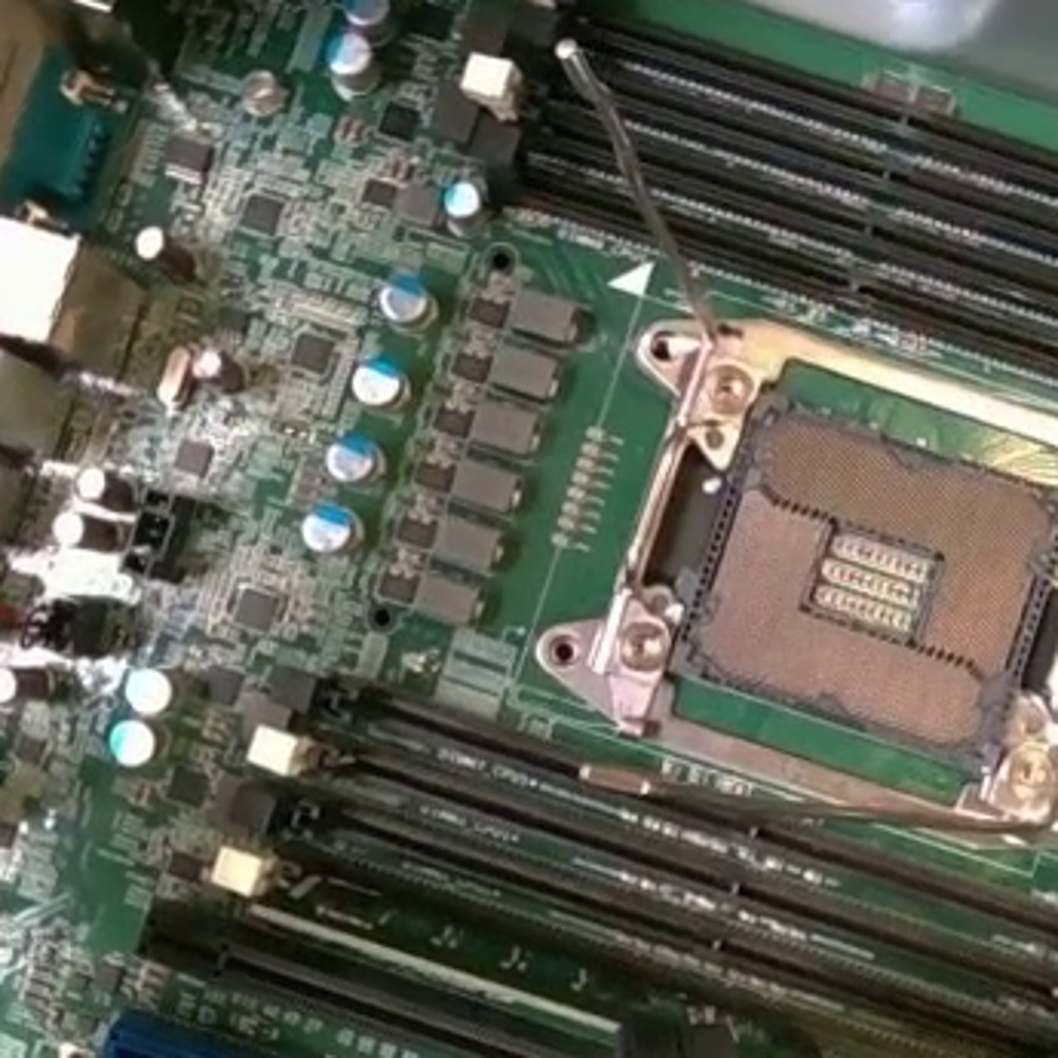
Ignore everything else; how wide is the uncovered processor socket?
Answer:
5.8 centimetres
